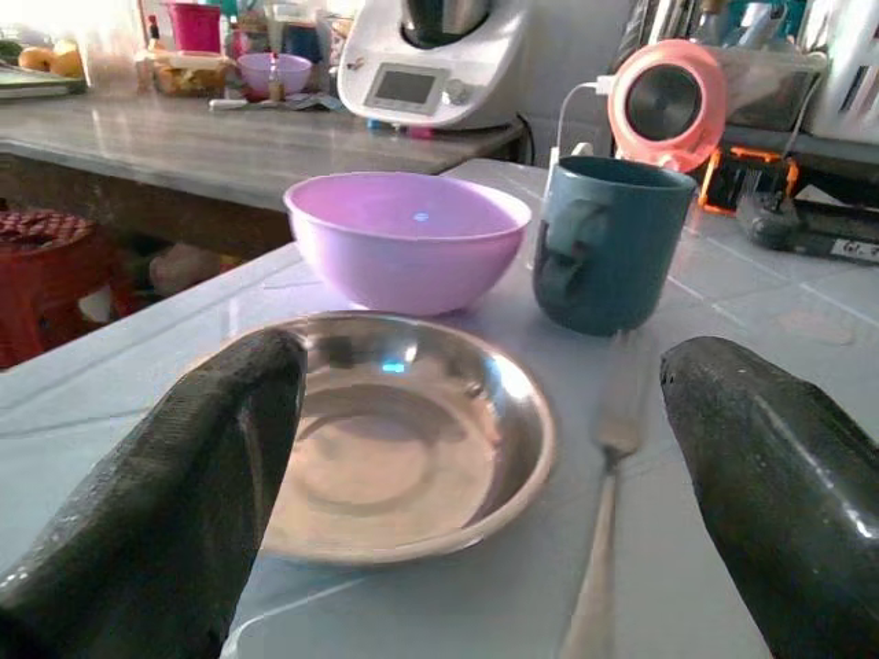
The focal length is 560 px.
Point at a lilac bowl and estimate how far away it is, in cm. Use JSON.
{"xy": [407, 243], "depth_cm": 27.3}
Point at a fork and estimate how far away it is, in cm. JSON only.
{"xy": [618, 433], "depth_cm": 25.1}
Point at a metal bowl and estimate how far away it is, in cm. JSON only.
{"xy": [426, 445], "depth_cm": 23.0}
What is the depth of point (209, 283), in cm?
35.7
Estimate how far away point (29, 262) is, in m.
0.955
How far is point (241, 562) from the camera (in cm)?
7.3
